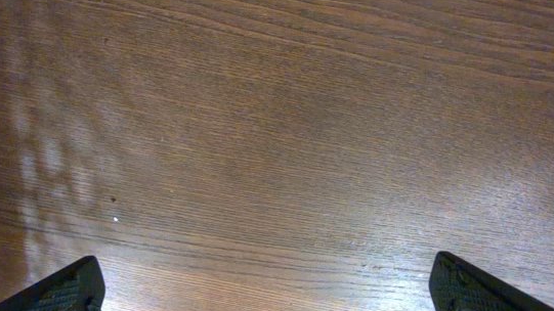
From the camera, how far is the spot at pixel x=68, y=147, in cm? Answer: Approximately 21.4 centimeters
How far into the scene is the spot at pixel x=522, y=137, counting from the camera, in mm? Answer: Approximately 199 millimeters
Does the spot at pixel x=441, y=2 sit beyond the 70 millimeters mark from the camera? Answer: Yep
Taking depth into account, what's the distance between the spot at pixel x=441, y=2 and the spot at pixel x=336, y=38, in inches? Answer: Approximately 2.2 inches
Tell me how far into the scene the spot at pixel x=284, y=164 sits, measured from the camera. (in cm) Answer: Approximately 21.2 centimeters
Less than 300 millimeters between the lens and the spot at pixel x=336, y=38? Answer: Yep
